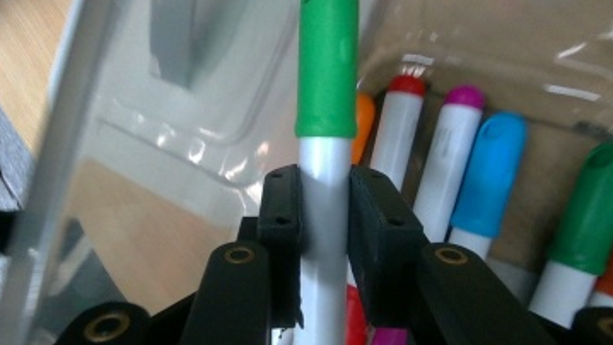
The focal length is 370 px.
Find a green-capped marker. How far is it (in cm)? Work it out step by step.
Pixel: (326, 79)
Opposite edges: (299, 56), (357, 58)
Apparent size = √((357 - 299)² + (58 - 56)²) = 58 px
Real size ≈ 1.5 cm
Depth = focal length × real size / apparent size = 370 × 1.5 / 58 = 9.6 cm
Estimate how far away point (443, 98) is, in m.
0.16
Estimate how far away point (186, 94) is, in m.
0.20
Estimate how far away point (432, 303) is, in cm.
6.4
